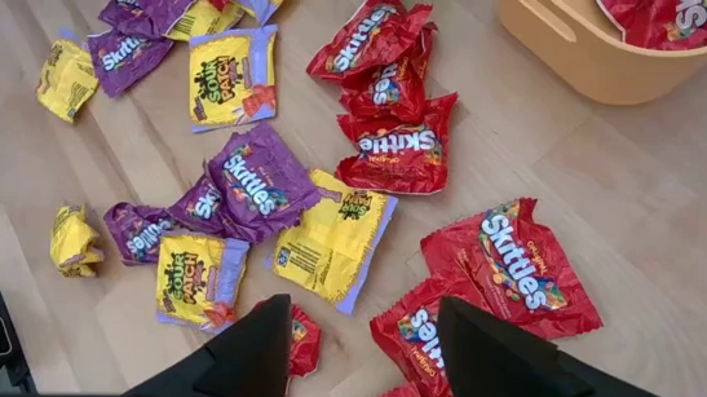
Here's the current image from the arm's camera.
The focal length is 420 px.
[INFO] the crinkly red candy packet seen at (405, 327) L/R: Right.
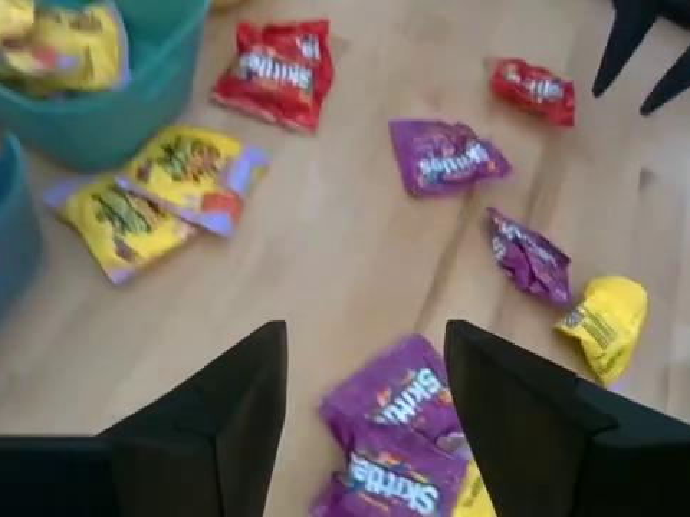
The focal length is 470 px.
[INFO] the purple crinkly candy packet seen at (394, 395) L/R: Right.
